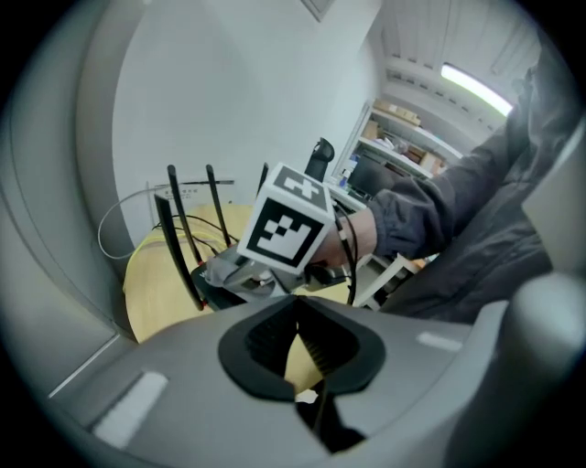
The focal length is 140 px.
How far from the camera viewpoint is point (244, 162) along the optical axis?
0.503m

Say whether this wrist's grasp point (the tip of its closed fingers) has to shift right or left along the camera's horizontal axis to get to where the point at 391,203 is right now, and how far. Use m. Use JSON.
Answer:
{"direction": "right", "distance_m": 0.094}

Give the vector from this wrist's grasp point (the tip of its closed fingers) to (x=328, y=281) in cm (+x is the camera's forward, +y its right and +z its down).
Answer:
(7.0, 3.8, 1.4)

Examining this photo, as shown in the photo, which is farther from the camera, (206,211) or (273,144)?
(273,144)

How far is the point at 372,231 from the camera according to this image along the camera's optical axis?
0.137 m

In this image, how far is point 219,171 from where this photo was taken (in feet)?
1.455

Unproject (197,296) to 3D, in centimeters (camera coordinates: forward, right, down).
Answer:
(17.1, -14.5, 9.5)

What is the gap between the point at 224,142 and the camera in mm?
394

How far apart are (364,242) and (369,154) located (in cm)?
248.7

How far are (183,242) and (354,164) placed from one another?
5.712 feet

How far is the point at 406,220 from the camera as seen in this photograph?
121 millimetres

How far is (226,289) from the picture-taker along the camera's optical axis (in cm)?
20.0

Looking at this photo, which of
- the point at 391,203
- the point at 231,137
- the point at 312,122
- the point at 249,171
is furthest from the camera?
the point at 312,122

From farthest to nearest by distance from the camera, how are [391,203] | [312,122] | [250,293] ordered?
[312,122] > [250,293] > [391,203]

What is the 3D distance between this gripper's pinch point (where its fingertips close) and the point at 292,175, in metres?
0.110

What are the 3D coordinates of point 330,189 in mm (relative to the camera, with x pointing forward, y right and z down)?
(1448, 400, -477)

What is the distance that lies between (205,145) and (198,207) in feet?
0.694

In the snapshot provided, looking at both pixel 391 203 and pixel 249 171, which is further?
pixel 249 171

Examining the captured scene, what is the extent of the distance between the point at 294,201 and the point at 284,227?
0.022m

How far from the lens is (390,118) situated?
1.168 meters

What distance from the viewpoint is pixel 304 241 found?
0.113 m

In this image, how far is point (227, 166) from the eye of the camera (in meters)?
0.458

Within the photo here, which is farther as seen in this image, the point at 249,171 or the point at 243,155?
the point at 249,171

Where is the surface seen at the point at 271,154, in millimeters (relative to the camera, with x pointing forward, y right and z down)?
(588, -106, -365)

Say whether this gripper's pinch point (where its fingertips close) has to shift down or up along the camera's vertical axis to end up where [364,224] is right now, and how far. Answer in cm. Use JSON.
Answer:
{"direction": "up", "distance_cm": 6.3}

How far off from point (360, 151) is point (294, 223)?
2.453 meters

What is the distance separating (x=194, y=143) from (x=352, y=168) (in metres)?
1.602
